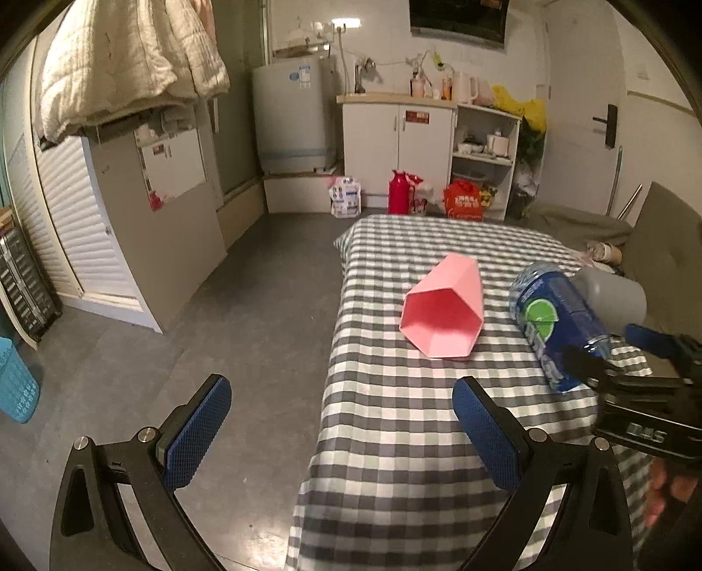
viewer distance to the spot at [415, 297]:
0.197 m.
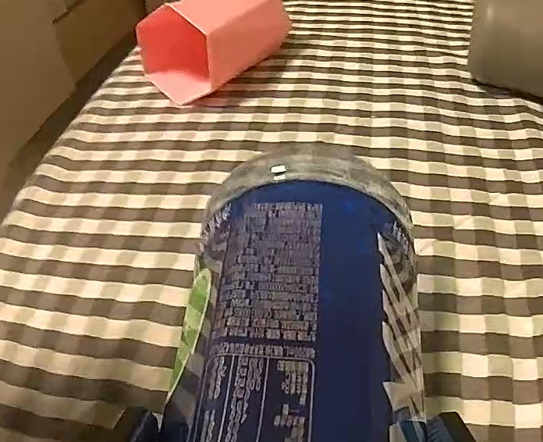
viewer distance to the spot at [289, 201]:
0.124 m.
